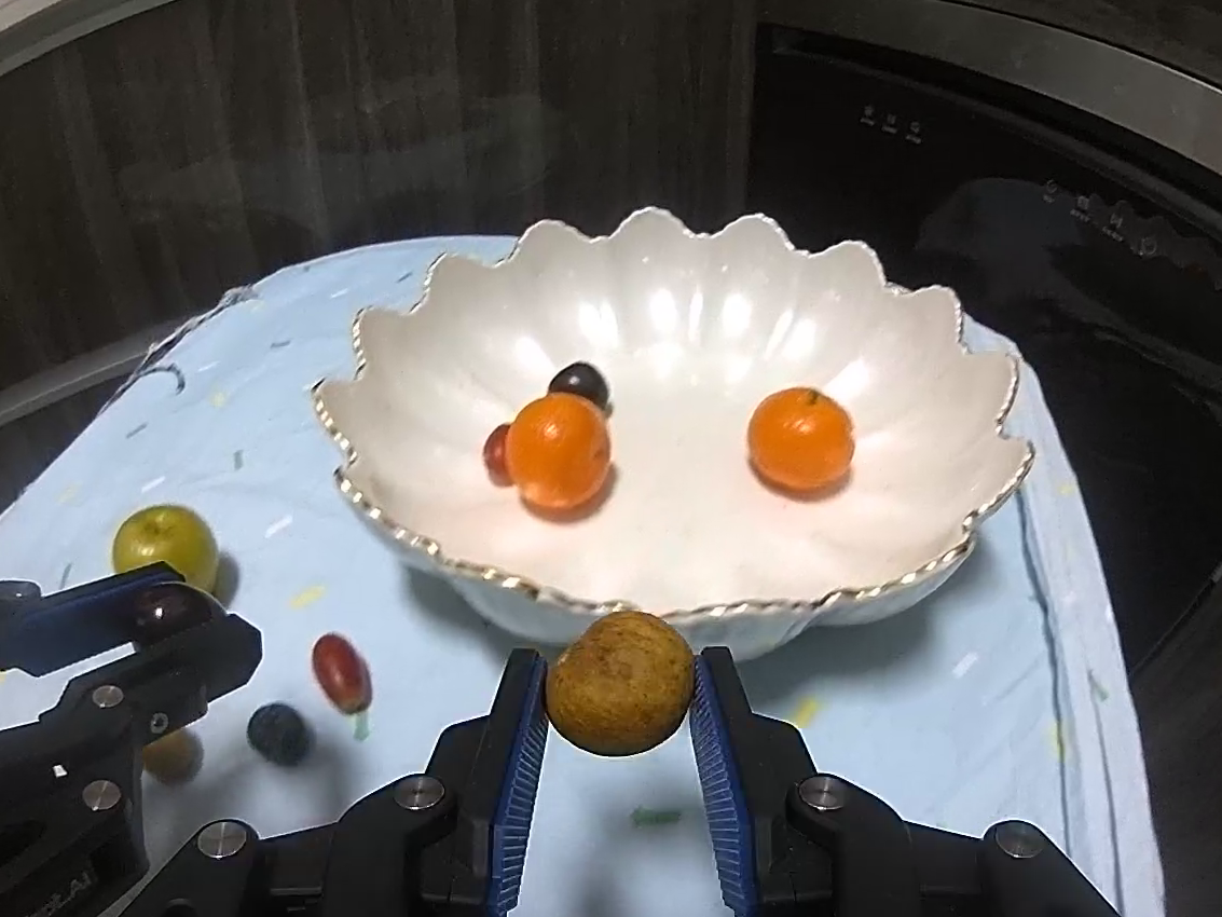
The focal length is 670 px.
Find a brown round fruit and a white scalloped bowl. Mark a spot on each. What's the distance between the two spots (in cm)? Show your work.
Brown round fruit: pixel (620, 684), depth ≈ 10.5 cm
White scalloped bowl: pixel (933, 393), depth ≈ 27.1 cm
Offset across the image ≈ 15.9 cm
Depth offset = 27.1 − 10.5 = 16.6 cm
Distance = √(offset across the image² + depth offset²) = √(15.9² + 16.6²) = 23.0 cm
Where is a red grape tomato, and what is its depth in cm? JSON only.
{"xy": [342, 670], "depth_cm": 20.7}
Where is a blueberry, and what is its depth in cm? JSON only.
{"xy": [280, 735], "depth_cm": 18.7}
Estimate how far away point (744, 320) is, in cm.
34.8
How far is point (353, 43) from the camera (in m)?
0.45
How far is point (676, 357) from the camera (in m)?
0.35
